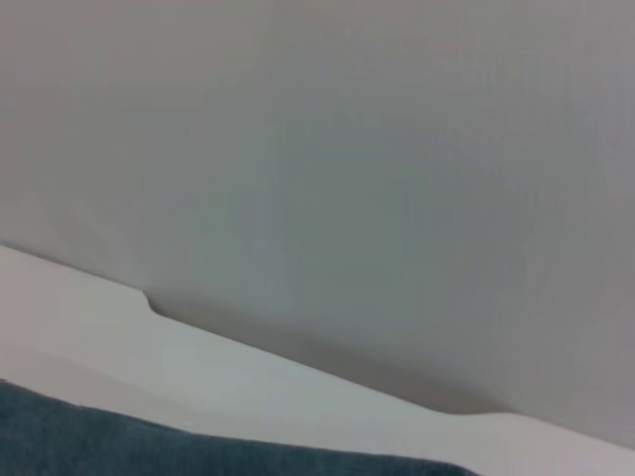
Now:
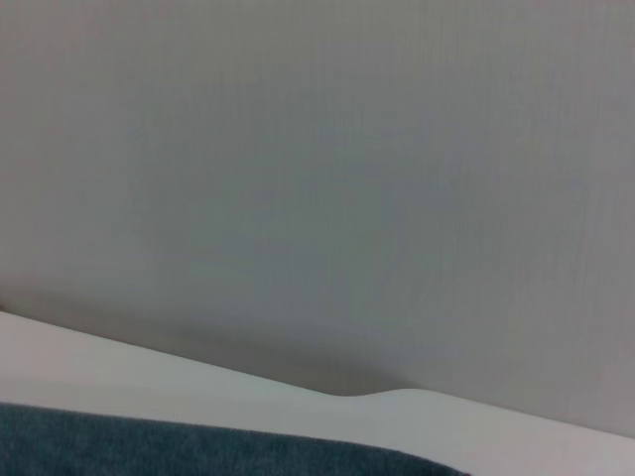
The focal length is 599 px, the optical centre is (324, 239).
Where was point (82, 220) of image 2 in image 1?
[233, 245]
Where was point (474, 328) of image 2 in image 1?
[573, 364]
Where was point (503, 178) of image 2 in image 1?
[603, 236]
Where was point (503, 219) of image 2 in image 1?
[602, 271]
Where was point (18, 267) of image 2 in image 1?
[176, 279]
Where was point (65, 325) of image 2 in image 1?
[210, 330]
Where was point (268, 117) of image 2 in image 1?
[395, 173]
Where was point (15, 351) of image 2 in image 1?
[174, 350]
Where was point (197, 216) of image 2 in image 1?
[329, 249]
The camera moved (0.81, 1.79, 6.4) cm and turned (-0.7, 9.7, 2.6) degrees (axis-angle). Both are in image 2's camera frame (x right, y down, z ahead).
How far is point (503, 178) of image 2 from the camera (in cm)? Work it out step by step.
Same point in image 1: (603, 236)
Lens distortion: small
With the camera's turn undone = (603, 236) rotated by (0.7, -9.7, -2.6) degrees = (487, 219)
Disparity in y = 219 - 178 = 41 px
Pixels from centre = 219 - 239 = -20 px
Depth = (focal length * move down - pixels from centre * move ahead) / disparity = (599 * 1.79 - (-20) * 6.4) / 41 = (1072.21 - (-128)) / 41 = 1200.21 / 41 = 29.3 cm
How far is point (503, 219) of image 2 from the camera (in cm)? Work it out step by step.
Same point in image 1: (602, 271)
Lens distortion: small
With the camera's turn undone = (602, 271) rotated by (0.7, -9.7, -2.6) degrees = (488, 252)
Disparity in y = 252 - 219 = 33 px
Pixels from centre = 252 - 239 = 13 px
Depth = (focal length * move down - pixels from centre * move ahead) / disparity = (599 * 1.79 - 13 * 6.4) / 33 = (1072.21 - 83.2) / 33 = 989.01 / 33 = 30.0 cm
